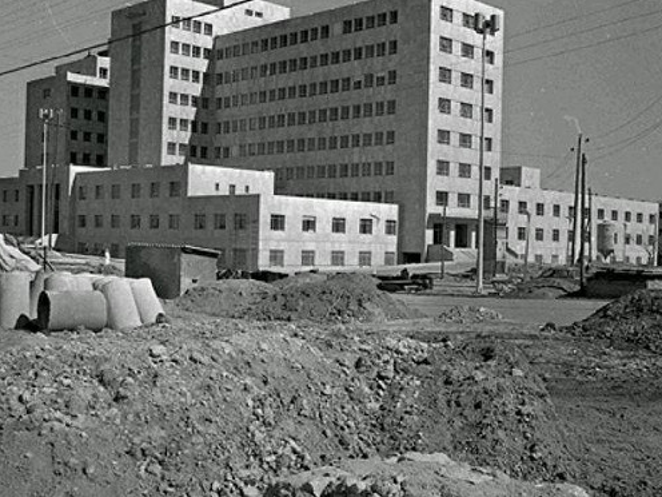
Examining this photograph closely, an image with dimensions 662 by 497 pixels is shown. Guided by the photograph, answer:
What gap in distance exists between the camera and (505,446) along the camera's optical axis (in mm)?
8963

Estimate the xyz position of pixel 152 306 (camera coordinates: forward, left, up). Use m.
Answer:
(20.12, 3.95, -1.29)

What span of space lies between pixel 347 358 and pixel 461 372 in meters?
1.35

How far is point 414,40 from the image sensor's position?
76929 mm

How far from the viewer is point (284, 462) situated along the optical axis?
29.3 ft

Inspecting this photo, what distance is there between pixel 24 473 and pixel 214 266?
89.9 feet

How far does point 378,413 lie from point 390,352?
44.3 inches

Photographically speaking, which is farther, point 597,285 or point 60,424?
point 597,285

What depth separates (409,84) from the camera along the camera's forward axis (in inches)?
3054

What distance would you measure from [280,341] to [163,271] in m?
23.9

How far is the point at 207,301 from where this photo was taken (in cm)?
2937

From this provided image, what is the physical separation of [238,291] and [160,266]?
17.0ft

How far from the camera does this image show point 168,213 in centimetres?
7324

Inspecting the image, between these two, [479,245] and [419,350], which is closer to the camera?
[419,350]

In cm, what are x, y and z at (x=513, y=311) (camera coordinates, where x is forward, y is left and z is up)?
(3319, -669, -233)

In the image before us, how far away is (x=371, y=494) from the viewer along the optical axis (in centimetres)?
489

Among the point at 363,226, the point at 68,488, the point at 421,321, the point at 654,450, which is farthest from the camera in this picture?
the point at 363,226

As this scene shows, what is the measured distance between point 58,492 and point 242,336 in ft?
11.1

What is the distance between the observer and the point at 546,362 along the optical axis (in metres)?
17.0

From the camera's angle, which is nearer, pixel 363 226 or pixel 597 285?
pixel 597 285

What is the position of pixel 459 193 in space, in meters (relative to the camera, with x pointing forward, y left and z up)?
(79.13, -11.25, 4.84)

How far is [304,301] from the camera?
27573mm

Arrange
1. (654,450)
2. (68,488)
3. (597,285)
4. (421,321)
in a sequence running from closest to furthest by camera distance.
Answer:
(68,488), (654,450), (421,321), (597,285)
